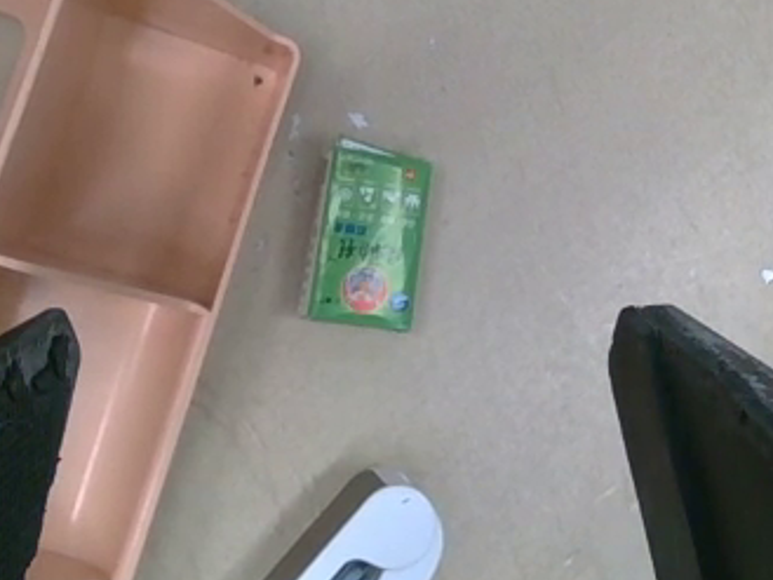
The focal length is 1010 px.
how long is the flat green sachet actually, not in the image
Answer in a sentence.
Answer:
The longest side of the flat green sachet is approximately 2.2 inches.
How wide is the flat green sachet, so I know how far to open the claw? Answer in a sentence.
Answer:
A gripper closing on the flat green sachet needs an opening of about 1.3 inches.
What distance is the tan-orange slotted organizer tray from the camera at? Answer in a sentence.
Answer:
Measured from the camera, the tan-orange slotted organizer tray is 12.9 inches away.
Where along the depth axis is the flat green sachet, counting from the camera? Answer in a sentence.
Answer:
In this image, the depth of the flat green sachet is roughly 12.8 inches.
